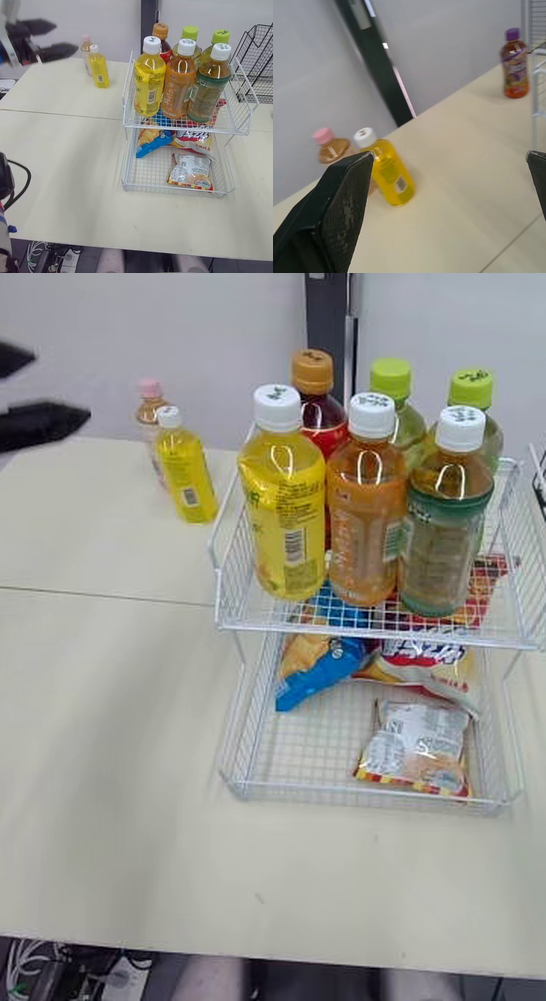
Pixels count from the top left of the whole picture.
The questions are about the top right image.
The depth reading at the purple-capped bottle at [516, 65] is 49.3cm.
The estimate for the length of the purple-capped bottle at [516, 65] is 15.8cm.
